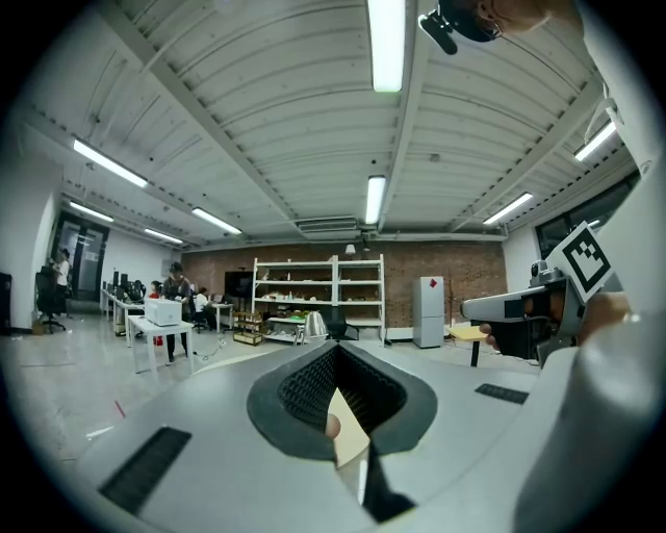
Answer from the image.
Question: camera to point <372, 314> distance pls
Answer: Roughly 345.7 cm

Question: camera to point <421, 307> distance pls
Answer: Roughly 285.1 cm

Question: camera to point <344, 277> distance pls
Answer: Roughly 370.7 cm

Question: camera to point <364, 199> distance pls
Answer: Roughly 263.3 cm

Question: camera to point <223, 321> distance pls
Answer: Roughly 389.5 cm

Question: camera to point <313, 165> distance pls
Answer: Roughly 184.5 cm

